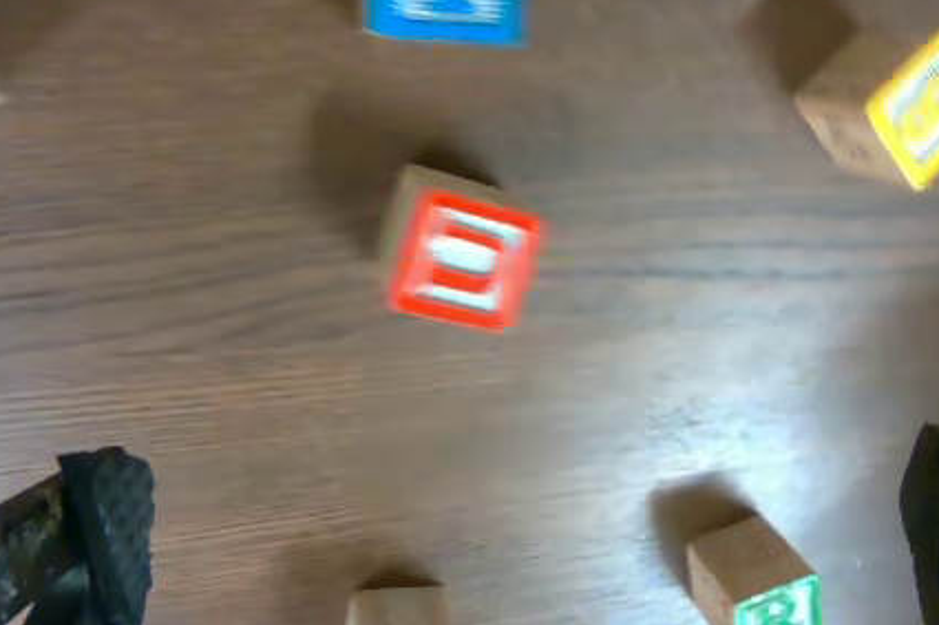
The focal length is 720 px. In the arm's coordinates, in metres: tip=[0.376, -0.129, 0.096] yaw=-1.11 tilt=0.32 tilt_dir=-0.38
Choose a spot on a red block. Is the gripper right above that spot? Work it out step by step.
Red block: pixel (458, 259)
Going straight down, the gripper lands at: (422, 299)
Offset right in the picture ≈ 0.008 m
Offset up in the picture ≈ 0.009 m
Picture right, in the arm's axes = (cos(yaw), sin(yaw)) = (cos(-1.11), sin(-1.11)) = (0.445, -0.896)
Picture up, in the arm's axes = (-sin(yaw), cos(yaw)) = (0.896, 0.445)
Move = offset right × picture right + offset up × picture up = 0.008 × (0.445, -0.896) + 0.009 × (0.896, 0.445) = (0.012, -0.003) m
Target = tip + move = (0.376, -0.129) + (0.012, -0.003) = (0.388, -0.132) m
Length of the move = √(0.012² + (-0.003)²) = 0.012 m
Lined up (within 0.02 m)? 0.012 < 0.02, so yes
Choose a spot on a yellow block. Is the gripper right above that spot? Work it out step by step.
Yellow block: pixel (895, 111)
Going straight down, the gripper lands at: (422, 299)
Offset right in the picture ≈ 0.124 m
Offset up in the picture ≈ 0.042 m
Picture right, in the arm's axes = (cos(yaw), sin(yaw)) = (cos(-1.11), sin(-1.11)) = (0.445, -0.896)
Picture up, in the arm's axes = (-sin(yaw), cos(yaw)) = (0.896, 0.445)
Move = offset right × picture right + offset up × picture up = 0.124 × (0.445, -0.896) + 0.042 × (0.896, 0.445) = (0.093, -0.092) m
Target = tip + move = (0.376, -0.129) + (0.093, -0.092) = (0.469, -0.221) m
Length of the move = √(0.093² + (-0.092)²) = 0.131 m
Lined up (within 0.02 m)? 0.131 ≥ 0.02, so no
